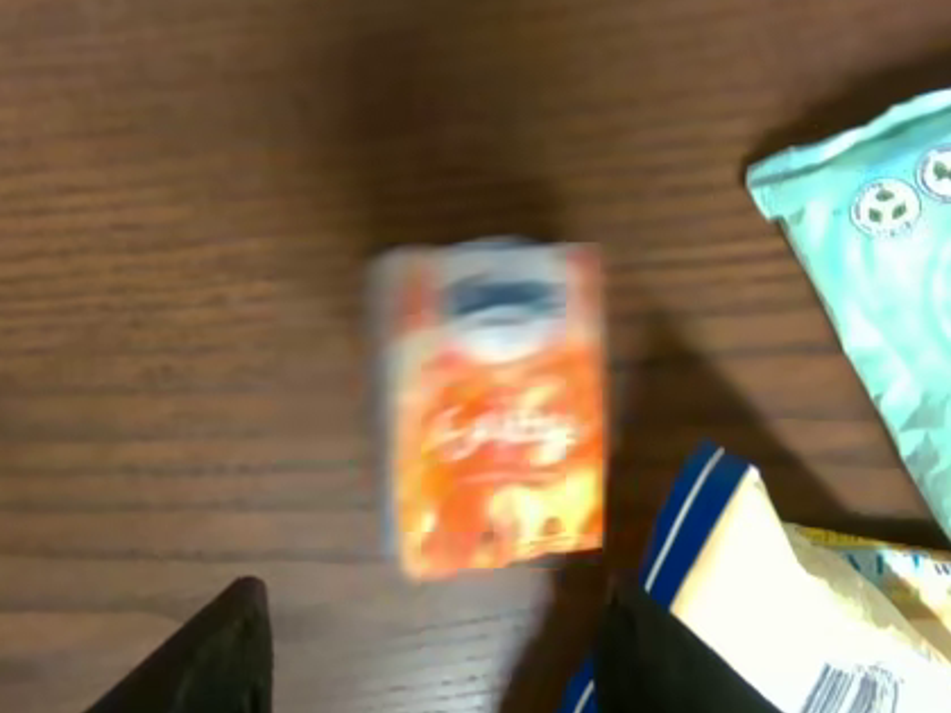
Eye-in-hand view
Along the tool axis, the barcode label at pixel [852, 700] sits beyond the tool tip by 1.3 in.
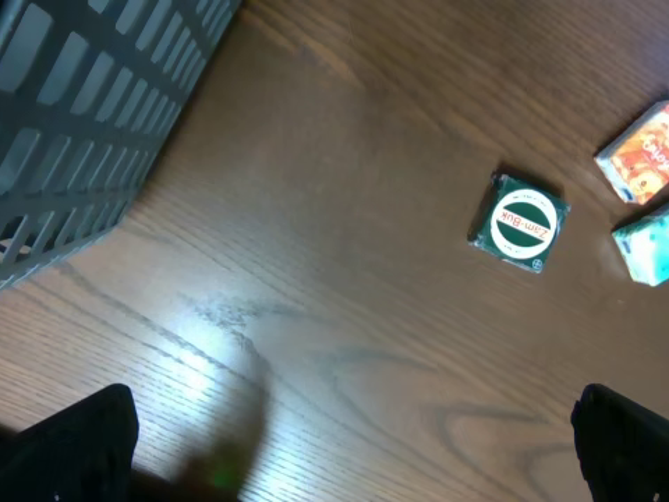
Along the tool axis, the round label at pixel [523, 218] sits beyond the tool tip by 10.5 in.
